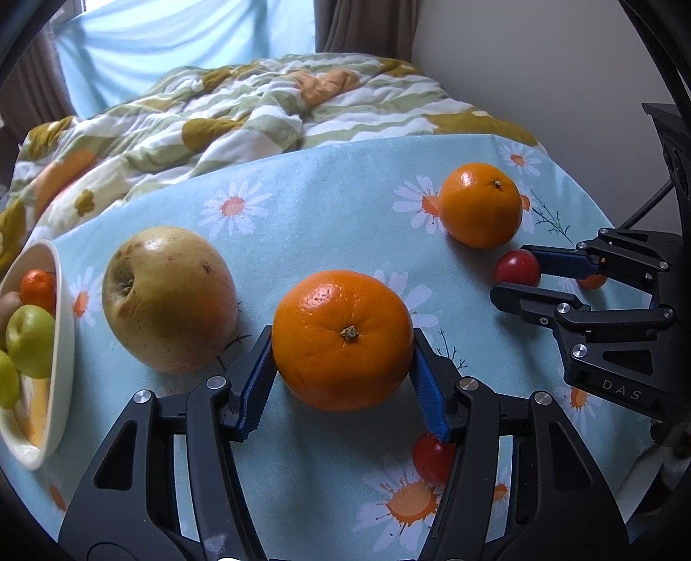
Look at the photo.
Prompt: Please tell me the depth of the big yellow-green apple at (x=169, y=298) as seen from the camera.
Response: 8.5 cm.

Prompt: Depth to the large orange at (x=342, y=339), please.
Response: 8.6 cm.

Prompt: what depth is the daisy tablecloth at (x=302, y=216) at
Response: 17.4 cm.

